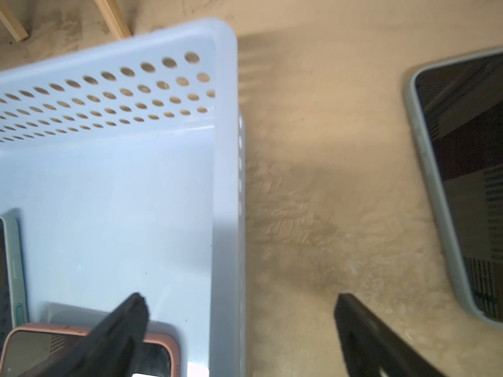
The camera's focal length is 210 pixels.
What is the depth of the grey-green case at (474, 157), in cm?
12.3
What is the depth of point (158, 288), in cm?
17.2
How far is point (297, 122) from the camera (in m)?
0.172
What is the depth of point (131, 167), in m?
0.202
